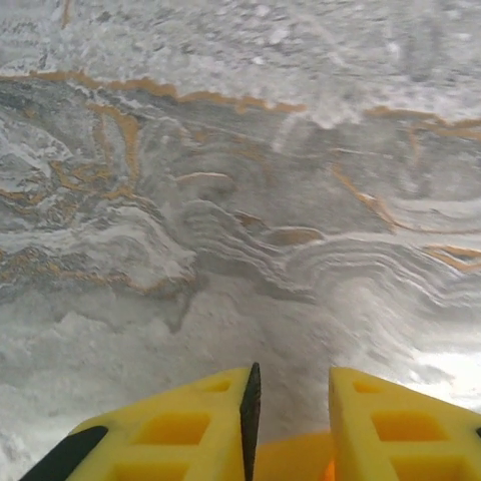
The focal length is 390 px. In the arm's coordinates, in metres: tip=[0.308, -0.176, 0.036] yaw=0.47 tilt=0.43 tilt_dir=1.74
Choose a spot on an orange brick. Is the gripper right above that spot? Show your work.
Orange brick: at (296, 459)
Where the gripper would land: (280, 358)
Offset right in the picture: about 0.005 m
Offset up in the picture: about -0.032 m
Picture right, in the arm's axes = (cos(yaw), sin(yaw)) = (cos(0.47), sin(0.47)) = (0.892, 0.453)
Picture up, in the arm's axes = (-sin(yaw), cos(yaw)) = (-0.453, 0.892)
Move = offset right * picture right + offset up * picture up = 0.005 * (0.892, 0.453) + (-0.032) * (-0.453, 0.892) = (0.019, -0.026) m
Target = tip + move = (0.308, -0.176) + (0.019, -0.026) = (0.327, -0.202) m
Length of the move = sqrt(0.019^2 + (-0.026)^2) = 0.032 m
Lined up (within 0.02 m)? 0.032 >= 0.02, so no
